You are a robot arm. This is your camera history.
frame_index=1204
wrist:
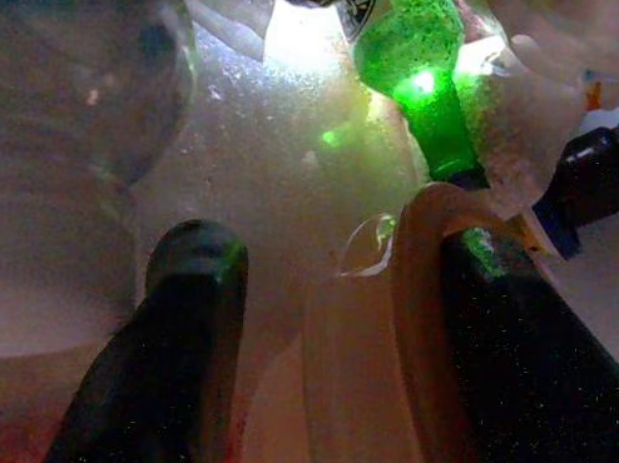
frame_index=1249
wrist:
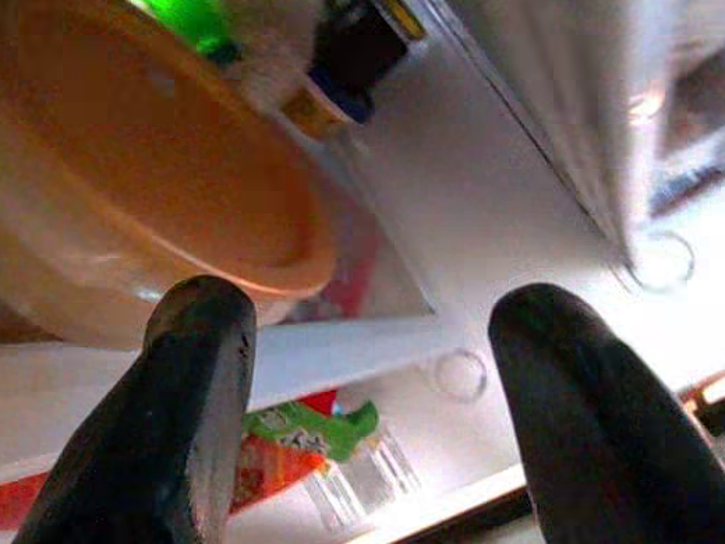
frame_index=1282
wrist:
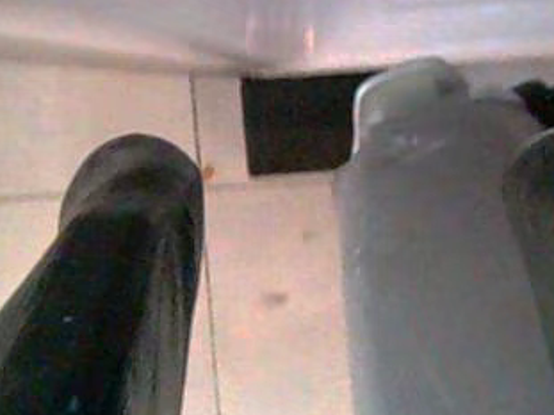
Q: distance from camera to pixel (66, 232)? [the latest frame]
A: Approx. 3.0in.
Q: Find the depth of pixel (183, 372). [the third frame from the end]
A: Approx. 2.5in.
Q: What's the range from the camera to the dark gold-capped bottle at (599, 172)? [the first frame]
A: Approx. 15.9in.
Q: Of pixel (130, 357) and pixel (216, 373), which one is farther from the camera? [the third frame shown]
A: Pixel (216, 373).
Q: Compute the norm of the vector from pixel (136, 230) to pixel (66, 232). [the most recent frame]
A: Approx. 0.3in.
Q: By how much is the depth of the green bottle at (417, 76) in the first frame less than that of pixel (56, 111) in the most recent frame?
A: 10.1in.
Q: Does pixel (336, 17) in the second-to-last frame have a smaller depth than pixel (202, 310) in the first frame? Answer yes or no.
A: No.
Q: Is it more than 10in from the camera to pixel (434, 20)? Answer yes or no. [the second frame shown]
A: Yes.
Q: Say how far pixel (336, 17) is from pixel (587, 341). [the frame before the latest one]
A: Approx. 19.0in.
